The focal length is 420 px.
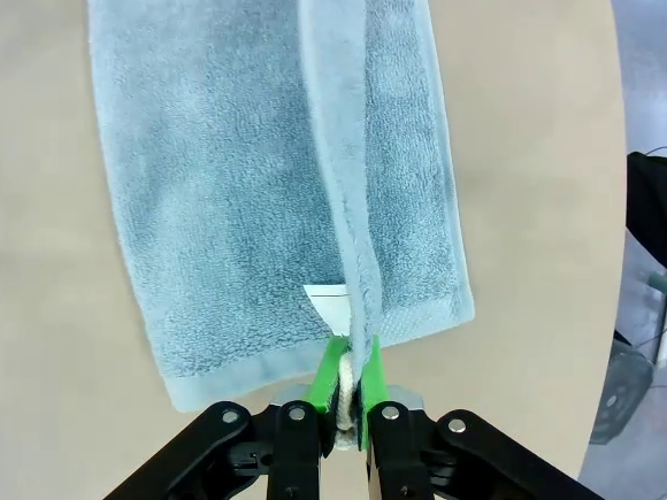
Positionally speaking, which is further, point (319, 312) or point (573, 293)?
point (573, 293)

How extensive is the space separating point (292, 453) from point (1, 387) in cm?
23.3

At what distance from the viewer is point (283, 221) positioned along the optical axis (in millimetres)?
185

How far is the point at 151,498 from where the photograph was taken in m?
0.070

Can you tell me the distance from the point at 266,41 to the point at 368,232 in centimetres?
9.7

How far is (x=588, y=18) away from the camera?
0.177 meters

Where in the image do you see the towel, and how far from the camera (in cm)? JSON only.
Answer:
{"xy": [232, 168], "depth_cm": 17.8}

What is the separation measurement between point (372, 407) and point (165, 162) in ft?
0.447

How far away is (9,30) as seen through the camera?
14.8cm

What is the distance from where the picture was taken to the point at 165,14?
0.521 feet

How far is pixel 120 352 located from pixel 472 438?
0.181 m

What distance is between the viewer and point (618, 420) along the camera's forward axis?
84.6 cm

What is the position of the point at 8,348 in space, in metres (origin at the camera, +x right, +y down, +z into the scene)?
(-0.194, 0.058, 0.190)

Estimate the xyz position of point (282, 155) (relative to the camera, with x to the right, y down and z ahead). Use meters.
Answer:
(-0.022, -0.041, 0.177)

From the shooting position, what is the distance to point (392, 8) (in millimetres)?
168

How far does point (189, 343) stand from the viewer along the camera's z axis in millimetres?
194

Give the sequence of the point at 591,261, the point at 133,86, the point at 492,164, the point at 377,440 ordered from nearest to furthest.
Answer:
the point at 377,440 → the point at 133,86 → the point at 492,164 → the point at 591,261

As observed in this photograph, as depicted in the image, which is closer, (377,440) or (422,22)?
(377,440)
